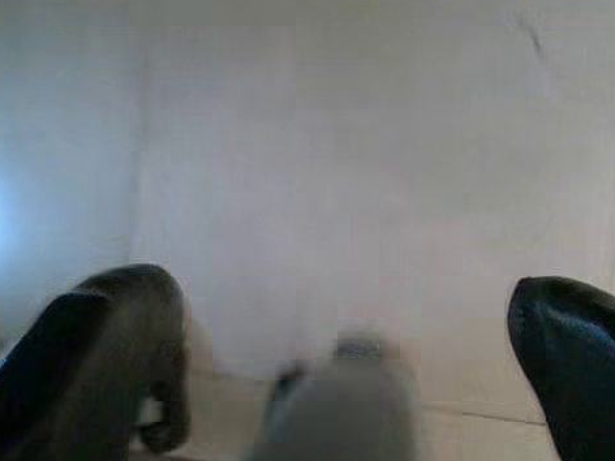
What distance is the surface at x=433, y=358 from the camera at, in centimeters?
approximately 58.4 centimeters
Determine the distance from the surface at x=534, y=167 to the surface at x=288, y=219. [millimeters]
approximately 274 millimeters
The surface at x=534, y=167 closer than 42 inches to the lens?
yes
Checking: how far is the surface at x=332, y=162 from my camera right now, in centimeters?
approximately 60.2 centimeters
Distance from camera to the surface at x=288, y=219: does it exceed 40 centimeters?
yes
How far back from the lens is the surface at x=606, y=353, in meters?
approximately 0.072 meters
